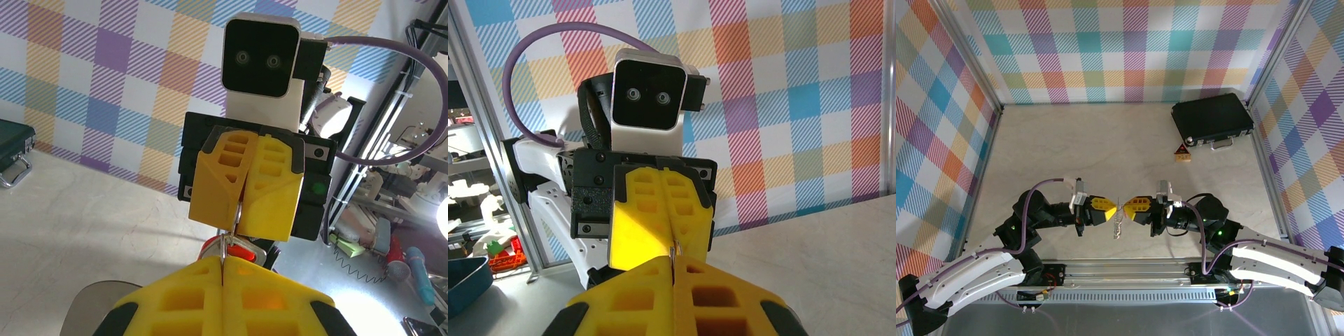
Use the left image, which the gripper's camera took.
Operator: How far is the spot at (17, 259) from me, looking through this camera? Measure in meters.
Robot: 0.422
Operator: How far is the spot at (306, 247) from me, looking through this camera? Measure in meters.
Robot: 0.711
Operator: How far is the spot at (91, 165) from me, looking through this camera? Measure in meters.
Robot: 0.812
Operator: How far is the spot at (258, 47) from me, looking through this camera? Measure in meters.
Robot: 0.157
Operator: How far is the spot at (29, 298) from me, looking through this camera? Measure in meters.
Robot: 0.376
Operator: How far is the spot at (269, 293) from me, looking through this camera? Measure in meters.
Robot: 0.072
